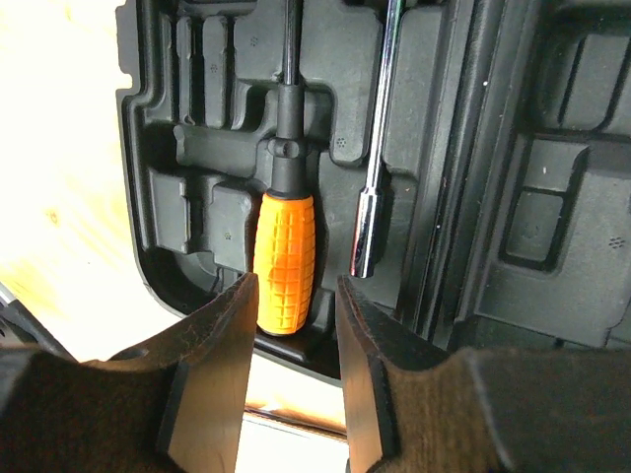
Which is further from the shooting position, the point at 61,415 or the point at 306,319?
the point at 306,319

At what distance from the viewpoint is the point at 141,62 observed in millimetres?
162

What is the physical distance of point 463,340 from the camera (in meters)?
0.13

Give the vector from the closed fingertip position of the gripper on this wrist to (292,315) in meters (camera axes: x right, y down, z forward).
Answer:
(-0.002, 0.016, 0.018)

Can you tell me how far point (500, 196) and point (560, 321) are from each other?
0.04m

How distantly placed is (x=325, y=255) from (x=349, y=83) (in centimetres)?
6.9

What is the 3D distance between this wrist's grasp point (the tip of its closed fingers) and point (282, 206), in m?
0.03

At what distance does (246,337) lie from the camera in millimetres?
121

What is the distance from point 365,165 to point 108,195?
18.5cm

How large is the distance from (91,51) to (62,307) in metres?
0.20

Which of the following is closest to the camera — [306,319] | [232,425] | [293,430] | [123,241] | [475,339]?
[232,425]

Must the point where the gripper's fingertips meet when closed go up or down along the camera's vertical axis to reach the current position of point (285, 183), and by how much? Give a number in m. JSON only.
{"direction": "up", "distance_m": 0.040}

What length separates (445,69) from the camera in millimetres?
113

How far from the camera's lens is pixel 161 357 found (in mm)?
71

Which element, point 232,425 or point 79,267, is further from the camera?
point 79,267

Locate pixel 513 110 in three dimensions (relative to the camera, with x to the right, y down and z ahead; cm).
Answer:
(5.6, -3.5, 10.7)

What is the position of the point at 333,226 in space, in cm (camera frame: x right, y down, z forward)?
(0.9, -0.3, 15.7)

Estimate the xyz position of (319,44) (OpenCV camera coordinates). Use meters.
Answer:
(0.003, -0.066, 0.132)

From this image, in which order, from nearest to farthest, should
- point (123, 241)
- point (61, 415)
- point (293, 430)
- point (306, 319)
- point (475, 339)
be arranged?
1. point (61, 415)
2. point (475, 339)
3. point (306, 319)
4. point (293, 430)
5. point (123, 241)

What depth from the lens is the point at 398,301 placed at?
0.463 feet

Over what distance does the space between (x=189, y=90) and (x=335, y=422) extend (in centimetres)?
17.9

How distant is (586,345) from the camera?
0.12 metres

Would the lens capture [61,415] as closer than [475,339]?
Yes

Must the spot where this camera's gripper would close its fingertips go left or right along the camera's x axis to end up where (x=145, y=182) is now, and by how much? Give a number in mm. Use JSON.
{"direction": "left", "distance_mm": 76}

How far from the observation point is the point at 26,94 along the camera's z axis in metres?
0.26

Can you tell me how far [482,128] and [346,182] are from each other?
5.3 centimetres

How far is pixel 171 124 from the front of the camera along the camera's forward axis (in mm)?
190
